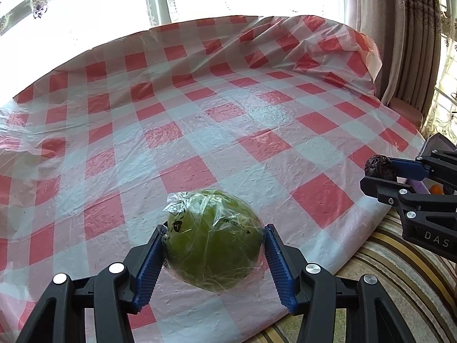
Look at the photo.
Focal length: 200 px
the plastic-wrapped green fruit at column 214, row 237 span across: 5.1cm
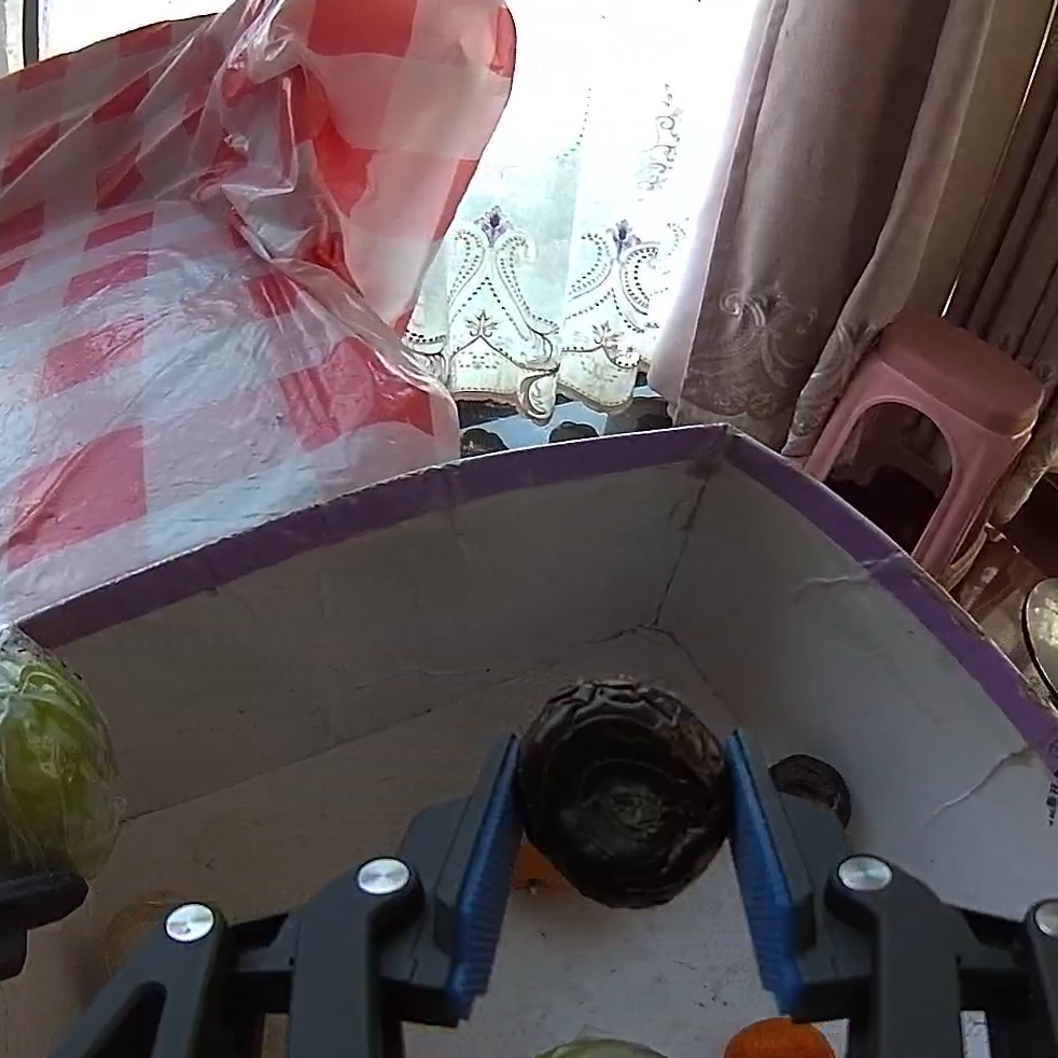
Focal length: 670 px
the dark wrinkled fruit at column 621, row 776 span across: 3.8cm
